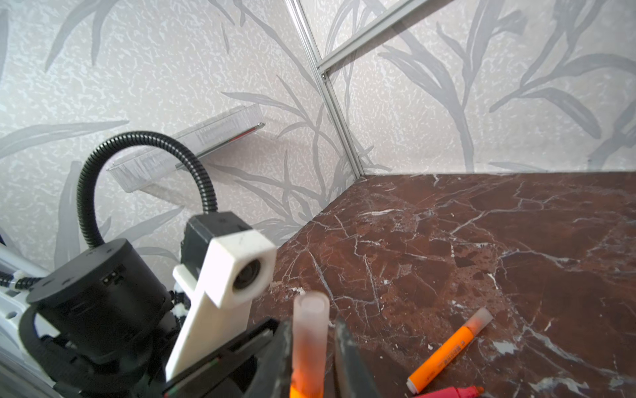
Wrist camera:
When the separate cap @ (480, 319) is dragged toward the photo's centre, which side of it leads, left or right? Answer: Left.
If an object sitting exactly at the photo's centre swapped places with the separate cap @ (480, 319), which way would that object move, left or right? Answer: Right.
